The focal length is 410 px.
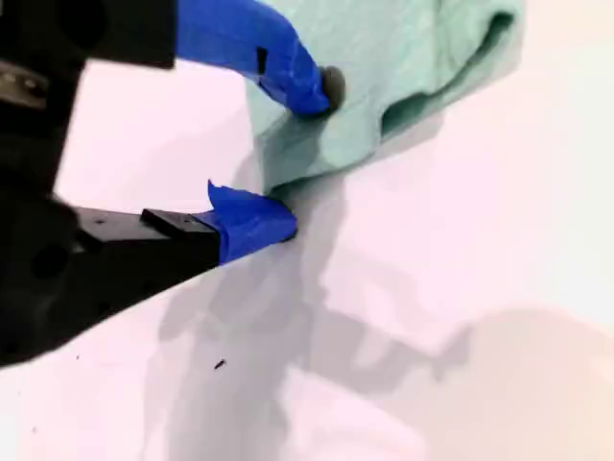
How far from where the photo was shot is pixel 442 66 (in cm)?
10.8

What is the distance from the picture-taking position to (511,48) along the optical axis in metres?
0.103

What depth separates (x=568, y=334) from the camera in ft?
0.268

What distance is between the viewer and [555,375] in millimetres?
82
